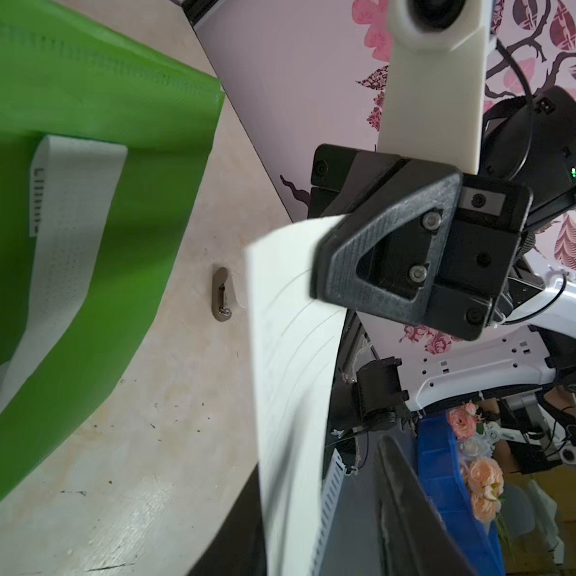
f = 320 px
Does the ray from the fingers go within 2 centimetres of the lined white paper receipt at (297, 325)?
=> No.
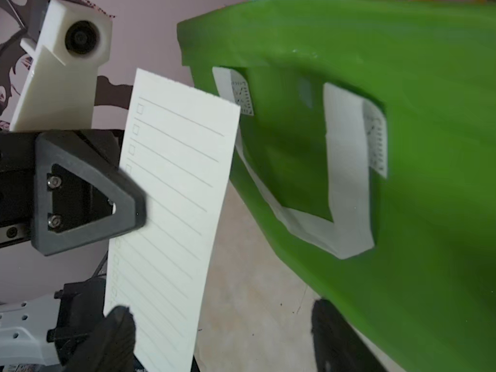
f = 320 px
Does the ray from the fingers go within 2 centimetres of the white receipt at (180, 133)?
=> No.
